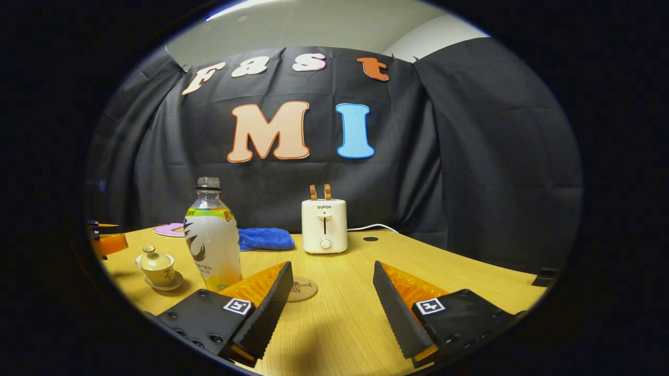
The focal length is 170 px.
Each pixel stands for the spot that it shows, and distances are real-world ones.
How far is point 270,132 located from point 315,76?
437 mm

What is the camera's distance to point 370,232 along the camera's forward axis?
0.71 m

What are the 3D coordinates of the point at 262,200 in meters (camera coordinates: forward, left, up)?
(0.696, 0.320, -0.043)

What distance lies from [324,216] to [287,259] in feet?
0.55

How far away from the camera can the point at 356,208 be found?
2.382 feet

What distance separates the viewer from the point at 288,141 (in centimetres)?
67.5

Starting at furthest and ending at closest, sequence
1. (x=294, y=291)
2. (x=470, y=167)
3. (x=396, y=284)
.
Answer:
(x=470, y=167) > (x=294, y=291) > (x=396, y=284)

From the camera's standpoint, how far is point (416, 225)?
0.75 meters

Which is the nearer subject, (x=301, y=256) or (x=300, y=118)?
(x=301, y=256)

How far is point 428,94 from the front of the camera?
0.74 m

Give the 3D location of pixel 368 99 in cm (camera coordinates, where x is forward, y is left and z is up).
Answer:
(72.7, -17.2, 53.3)

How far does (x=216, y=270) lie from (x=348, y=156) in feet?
2.23

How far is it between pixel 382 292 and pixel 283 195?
650 millimetres

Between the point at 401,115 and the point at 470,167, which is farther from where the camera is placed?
the point at 401,115

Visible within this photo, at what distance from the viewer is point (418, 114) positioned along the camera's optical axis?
746 millimetres

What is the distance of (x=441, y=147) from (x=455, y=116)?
0.718 feet

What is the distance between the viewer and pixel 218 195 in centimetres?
15.0

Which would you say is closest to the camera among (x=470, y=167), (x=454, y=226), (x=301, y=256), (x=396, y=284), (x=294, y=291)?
(x=396, y=284)

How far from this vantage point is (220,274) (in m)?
0.12

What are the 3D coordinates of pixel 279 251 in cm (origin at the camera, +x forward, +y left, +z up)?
(46.6, 16.6, -20.7)

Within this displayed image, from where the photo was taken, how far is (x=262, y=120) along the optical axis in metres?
0.64

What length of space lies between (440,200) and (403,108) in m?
0.58

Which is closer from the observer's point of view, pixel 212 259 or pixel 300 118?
pixel 212 259
